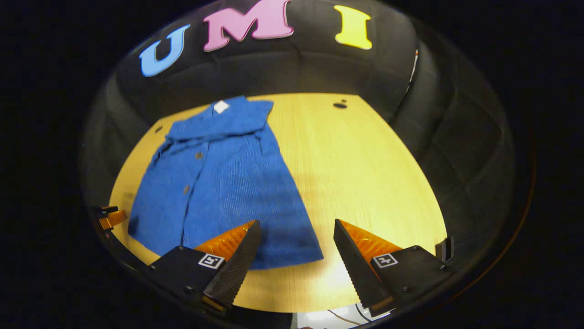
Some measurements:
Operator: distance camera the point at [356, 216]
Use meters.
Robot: 0.227
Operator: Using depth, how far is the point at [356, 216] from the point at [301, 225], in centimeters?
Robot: 10.0
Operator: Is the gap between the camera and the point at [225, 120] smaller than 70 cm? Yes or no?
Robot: Yes.
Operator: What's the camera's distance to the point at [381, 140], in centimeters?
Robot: 36.2
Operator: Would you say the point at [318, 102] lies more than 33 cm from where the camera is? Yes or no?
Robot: Yes.
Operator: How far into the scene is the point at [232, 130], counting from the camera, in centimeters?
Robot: 37.3
